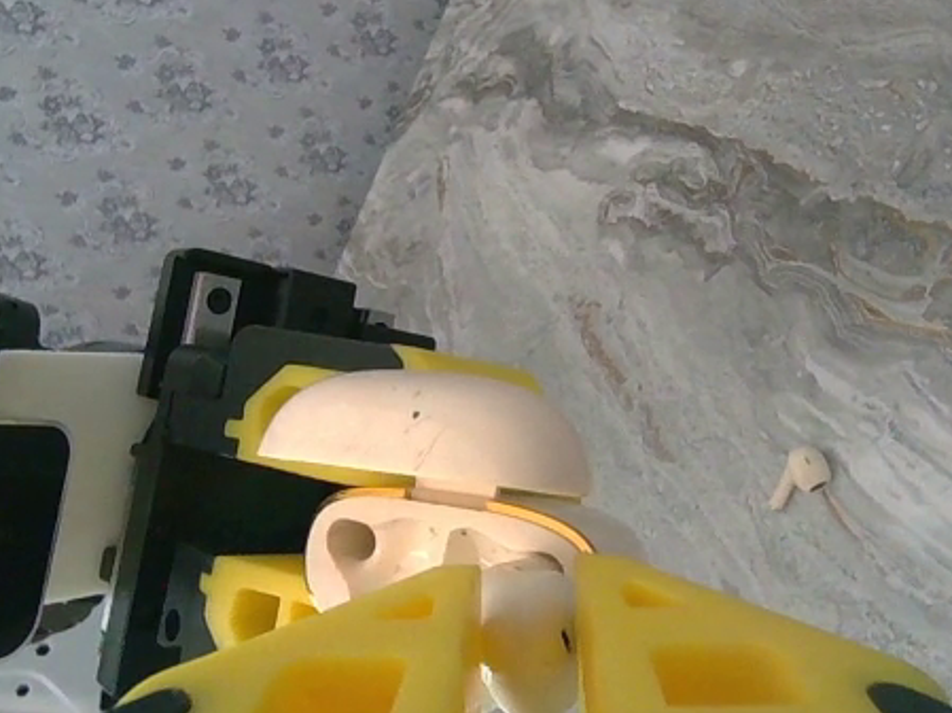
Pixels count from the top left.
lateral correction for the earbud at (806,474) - right
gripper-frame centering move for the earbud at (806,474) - right 11.4cm, then down 13.6cm
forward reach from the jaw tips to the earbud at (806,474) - 19.5cm
